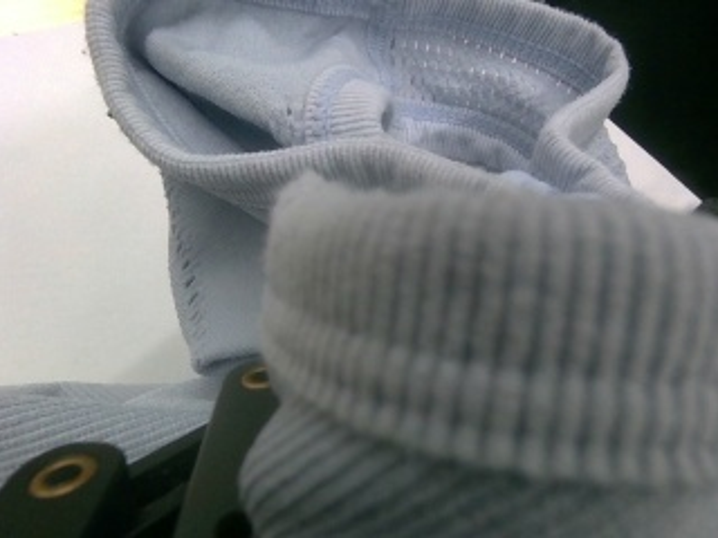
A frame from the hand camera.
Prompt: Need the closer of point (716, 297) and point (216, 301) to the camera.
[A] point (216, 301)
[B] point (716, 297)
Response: B

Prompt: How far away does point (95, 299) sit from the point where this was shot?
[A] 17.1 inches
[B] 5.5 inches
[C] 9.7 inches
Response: C

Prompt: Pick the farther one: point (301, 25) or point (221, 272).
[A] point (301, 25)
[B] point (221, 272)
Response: A

